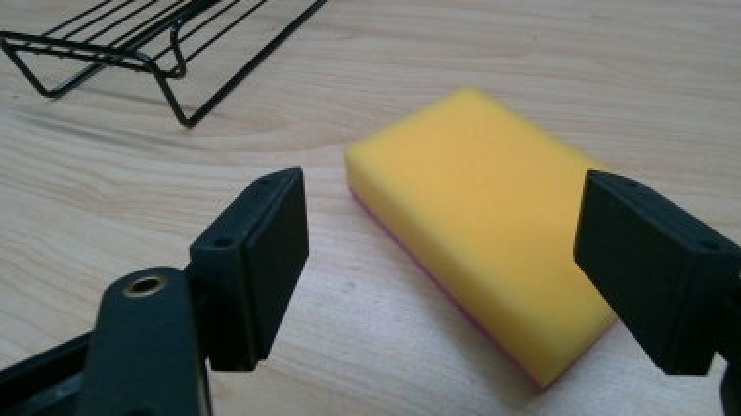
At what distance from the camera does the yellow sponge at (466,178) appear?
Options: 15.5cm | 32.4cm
15.5cm
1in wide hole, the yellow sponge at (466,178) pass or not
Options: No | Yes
No
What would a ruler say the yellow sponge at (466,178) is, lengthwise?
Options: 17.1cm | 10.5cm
10.5cm
